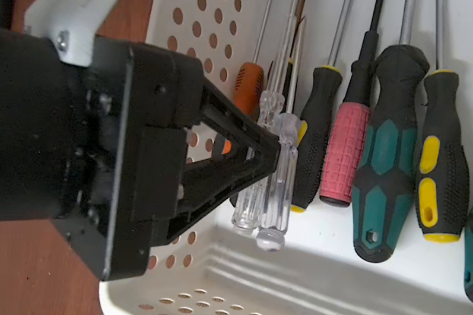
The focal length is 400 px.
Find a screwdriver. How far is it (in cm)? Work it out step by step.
Location: (384, 176)
Edges: (377, 60), (428, 67)
Size in pixels = √((428 − 377)² + (67 − 60)²) = 51 px
True size ≈ 2.8 cm
Depth = focal length × true size ÷ size in pixels = 400 × 2.8 ÷ 51 = 22.0 cm
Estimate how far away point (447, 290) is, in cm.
21.6
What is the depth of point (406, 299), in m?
0.225
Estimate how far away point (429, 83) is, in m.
0.212
